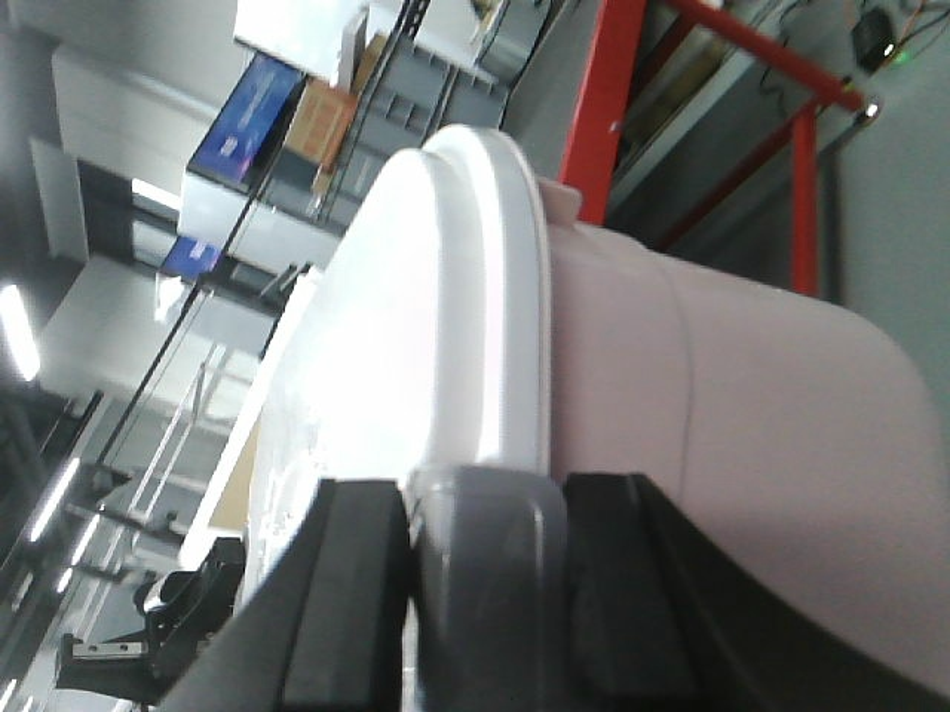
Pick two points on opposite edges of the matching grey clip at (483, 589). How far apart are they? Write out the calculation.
Real span ≈ 2.1 cm
Opposite edges: (413, 590), (564, 588)
Span in the image = √((564 − 413)² + (590 − 588)²) = 151 px
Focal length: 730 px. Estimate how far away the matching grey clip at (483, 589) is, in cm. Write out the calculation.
Depth = focal length × real span / span in the image = 730 × 2.1 / 151 = 10.2 cm
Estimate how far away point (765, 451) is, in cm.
15.5
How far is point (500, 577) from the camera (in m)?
0.098
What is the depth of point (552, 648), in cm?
9.3
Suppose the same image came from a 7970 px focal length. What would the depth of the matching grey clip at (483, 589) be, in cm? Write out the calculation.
Depth = focal length × real span / span in the image = 7970 × 2.1 / 151 = 110.8 cm
